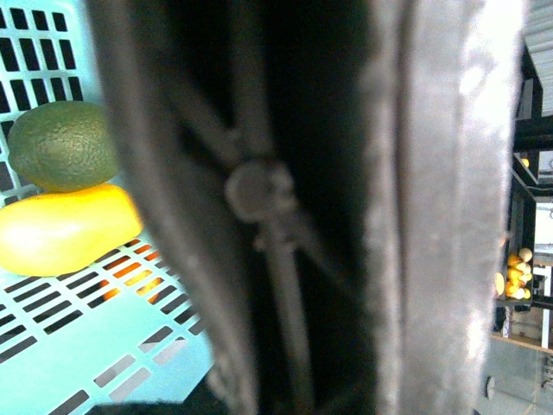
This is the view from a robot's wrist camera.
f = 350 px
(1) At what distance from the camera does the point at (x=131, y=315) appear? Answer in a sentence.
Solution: The depth is 248mm.
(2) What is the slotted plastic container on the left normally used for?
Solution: It is normally used for holding or carrying items such as produce.
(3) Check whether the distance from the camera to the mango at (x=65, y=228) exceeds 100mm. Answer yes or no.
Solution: Yes
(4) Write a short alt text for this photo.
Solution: A close view of a dark gripper over a plastic basket holding a green fruit and a yellow fruit.
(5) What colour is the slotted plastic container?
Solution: Pale turquoise
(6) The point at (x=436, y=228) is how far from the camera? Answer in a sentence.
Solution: It's about 70mm away.
